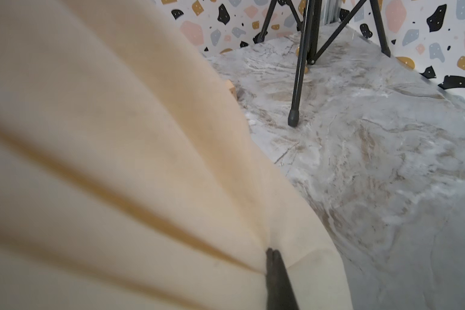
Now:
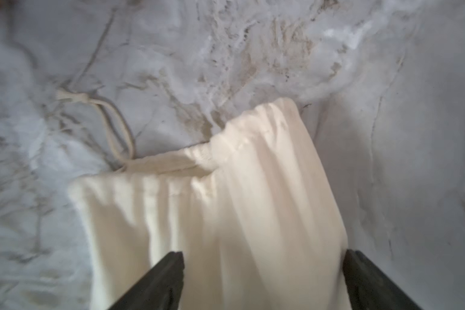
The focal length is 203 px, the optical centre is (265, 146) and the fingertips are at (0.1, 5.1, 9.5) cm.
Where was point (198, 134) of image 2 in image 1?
[320, 219]
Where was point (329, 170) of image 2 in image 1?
[401, 269]
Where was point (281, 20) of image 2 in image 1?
[373, 178]
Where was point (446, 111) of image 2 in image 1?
out of view
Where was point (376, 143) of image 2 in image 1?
[434, 263]
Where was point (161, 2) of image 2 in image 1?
[311, 152]
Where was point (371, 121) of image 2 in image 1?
[429, 248]
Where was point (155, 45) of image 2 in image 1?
[304, 169]
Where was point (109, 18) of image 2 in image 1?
[285, 151]
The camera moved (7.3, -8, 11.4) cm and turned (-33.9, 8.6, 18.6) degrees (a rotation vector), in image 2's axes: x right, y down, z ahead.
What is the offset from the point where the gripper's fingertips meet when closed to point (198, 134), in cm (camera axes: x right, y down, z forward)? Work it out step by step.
Match in image 1: (320, 219)
Lens distortion: small
Corrected for the turn = (320, 219) rotated by (33.9, -8.6, -18.6) degrees = (288, 81)
Shift in x = 288 - 198 = 90 px
Pixels from centre = 288 - 265 = 23 px
Depth = (focal length * move right - pixels from centre * move ahead) / shift = (203 * 7.3 - 23 * 11.4) / 90 = (1481.9 - 262.2) / 90 = 1219.7 / 90 = 13.6 cm
Right of the camera = (x - centre x) * depth / focal length = (198 - 265) * 13.6 / 203 = -4.5 cm
Down from the camera = (y - centre y) * depth / focal length = (134 - 146) * 13.6 / 203 = -0.8 cm
From the fingertips = (right, down, depth) - fingertips = (-4.5, -0.8, 13.6) - (0.1, 5.1, 9.5) = (-4.6, -5.9, 4.1) cm
Would closing now pinch that exact spot? no
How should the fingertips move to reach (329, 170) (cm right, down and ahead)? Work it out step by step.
Match in image 1: (401, 269)
Lens distortion: small, but non-square pixels can throw off triangulation
Depth by eye: about 13.5 cm
Right of the camera = (x - centre x) * depth / focal length = (329 - 265) * 13.5 / 203 = 4.3 cm
Down from the camera = (y - centre y) * depth / focal length = (170 - 146) * 13.5 / 203 = 1.6 cm
From the fingertips = (right, down, depth) - fingertips = (4.3, 1.6, 13.5) - (0.1, 5.1, 9.5) = (4.2, -3.5, 4.0) cm
Would closing now pinch that exact spot? no
